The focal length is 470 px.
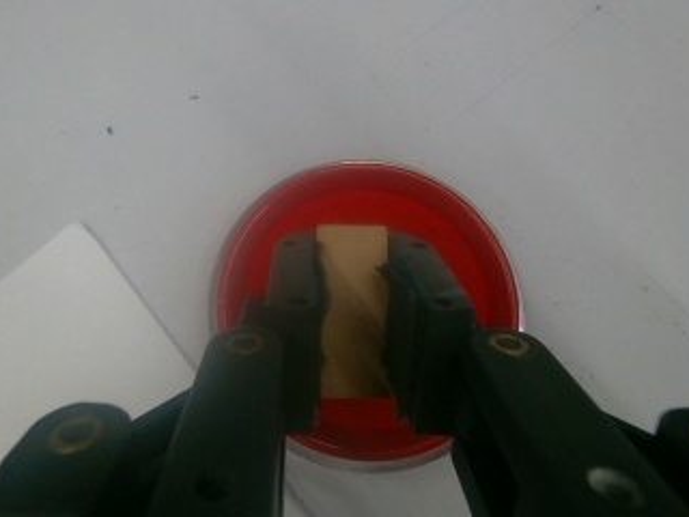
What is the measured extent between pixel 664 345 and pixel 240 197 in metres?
0.128

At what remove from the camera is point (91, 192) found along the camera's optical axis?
5.37 inches

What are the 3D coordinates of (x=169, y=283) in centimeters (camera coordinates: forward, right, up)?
(13.0, -5.0, -0.7)

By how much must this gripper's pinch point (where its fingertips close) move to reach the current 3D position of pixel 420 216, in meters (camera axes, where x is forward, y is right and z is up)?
(0.015, 0.020, 0.018)

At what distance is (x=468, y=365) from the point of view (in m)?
0.072

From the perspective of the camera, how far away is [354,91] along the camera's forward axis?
15.3 cm

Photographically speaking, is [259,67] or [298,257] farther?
[259,67]

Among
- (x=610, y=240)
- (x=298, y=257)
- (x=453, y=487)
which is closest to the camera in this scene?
(x=298, y=257)

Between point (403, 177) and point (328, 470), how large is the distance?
0.260 feet

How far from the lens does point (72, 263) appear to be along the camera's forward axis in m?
0.130

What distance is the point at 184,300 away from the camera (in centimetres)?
12.9

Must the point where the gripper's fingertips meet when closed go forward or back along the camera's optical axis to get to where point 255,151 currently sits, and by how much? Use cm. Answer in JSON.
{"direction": "forward", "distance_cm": 3.2}

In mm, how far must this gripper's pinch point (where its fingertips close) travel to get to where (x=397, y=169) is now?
37

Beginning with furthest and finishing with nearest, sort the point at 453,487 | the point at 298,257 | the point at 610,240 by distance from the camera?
the point at 610,240 > the point at 453,487 > the point at 298,257

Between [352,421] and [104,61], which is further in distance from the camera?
[104,61]

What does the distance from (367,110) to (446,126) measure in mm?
26

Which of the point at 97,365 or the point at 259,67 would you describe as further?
the point at 259,67

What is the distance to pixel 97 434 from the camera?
0.185 feet

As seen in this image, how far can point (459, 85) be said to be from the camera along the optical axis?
0.157 meters

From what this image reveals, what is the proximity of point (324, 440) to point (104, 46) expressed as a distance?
144 millimetres

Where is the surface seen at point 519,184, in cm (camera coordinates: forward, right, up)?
(14.8, 5.4, 2.3)

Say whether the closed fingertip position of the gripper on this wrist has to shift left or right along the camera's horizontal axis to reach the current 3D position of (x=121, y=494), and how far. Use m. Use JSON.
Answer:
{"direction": "left", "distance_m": 0.027}

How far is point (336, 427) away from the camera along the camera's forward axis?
10.7 centimetres

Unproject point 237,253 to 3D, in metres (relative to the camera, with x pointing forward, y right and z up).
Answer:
(0.119, -0.028, 0.001)

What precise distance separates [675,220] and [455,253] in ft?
0.244

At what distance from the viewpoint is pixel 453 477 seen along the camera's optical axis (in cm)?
12.1
